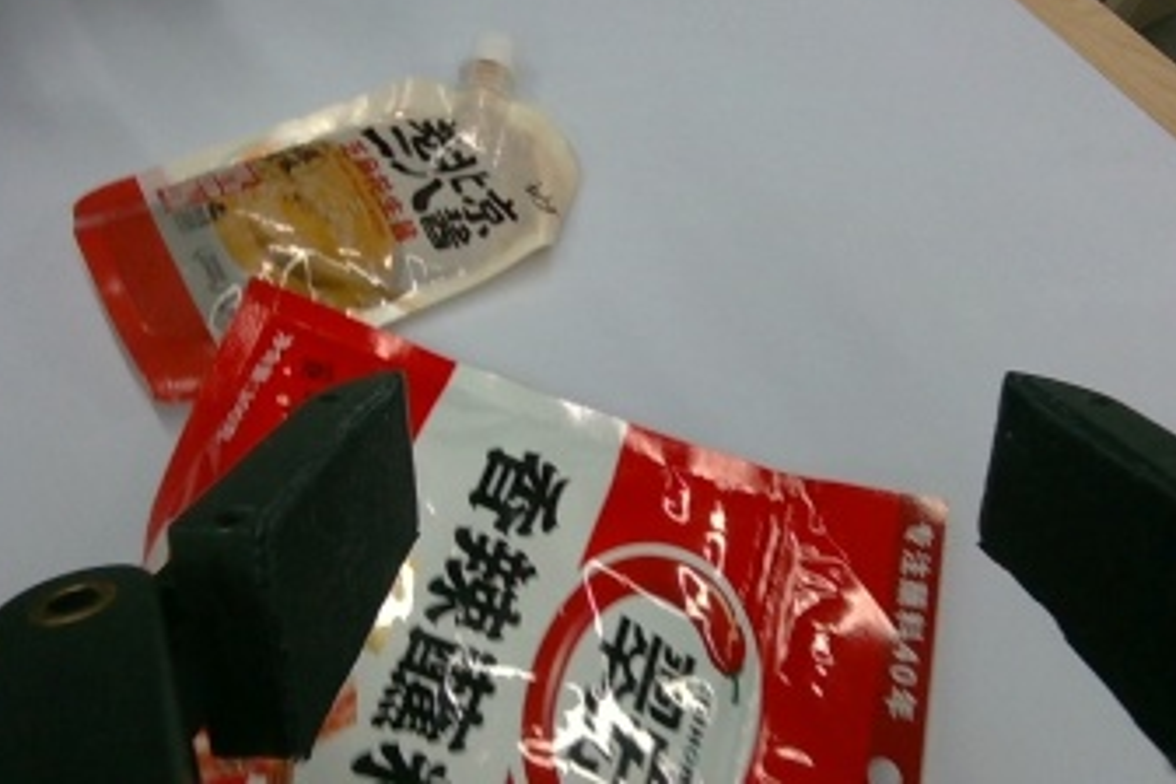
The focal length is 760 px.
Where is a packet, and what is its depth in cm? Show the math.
Position in the image: (393, 197)
Opposite edges: (107, 308), (557, 134)
Size in the image = √((557 - 107)² + (308 - 134)²) = 482 px
Physical size ≈ 16.0 cm
Depth = focal length · physical size / size in the image = 760 · 16.0 / 482 = 25.2 cm
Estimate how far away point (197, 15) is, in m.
0.302
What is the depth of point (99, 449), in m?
0.218
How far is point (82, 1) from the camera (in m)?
0.297
